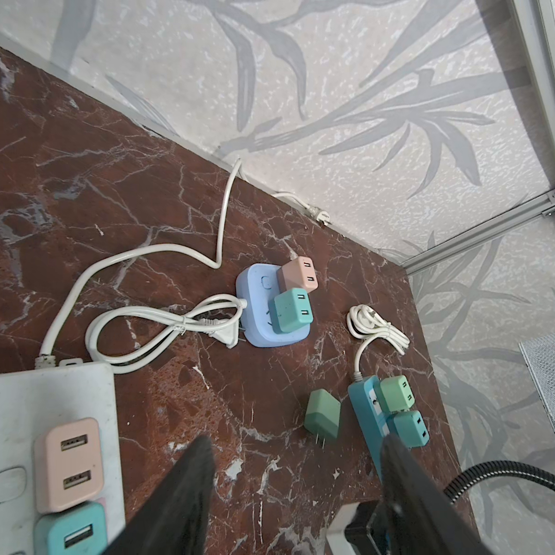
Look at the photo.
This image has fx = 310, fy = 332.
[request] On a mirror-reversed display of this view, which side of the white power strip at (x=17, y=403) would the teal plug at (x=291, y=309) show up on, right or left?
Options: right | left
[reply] left
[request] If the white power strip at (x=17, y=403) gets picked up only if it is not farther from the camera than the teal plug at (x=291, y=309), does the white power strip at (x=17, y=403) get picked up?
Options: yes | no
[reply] yes
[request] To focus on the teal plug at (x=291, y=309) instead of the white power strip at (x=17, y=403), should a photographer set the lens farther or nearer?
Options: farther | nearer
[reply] farther
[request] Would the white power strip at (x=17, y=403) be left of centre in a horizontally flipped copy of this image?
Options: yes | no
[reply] no
